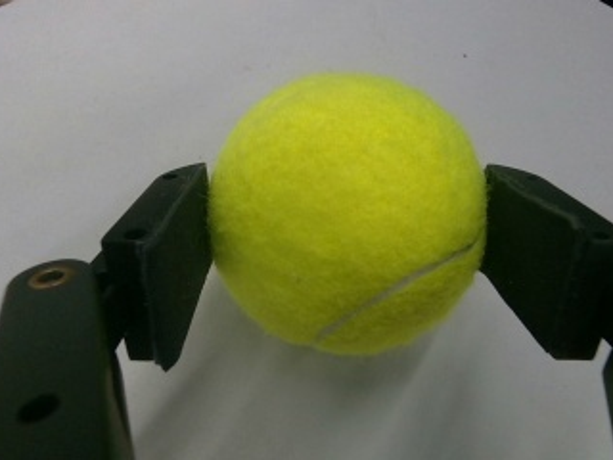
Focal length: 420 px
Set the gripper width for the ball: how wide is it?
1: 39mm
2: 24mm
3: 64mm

3

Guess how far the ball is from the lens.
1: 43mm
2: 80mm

2

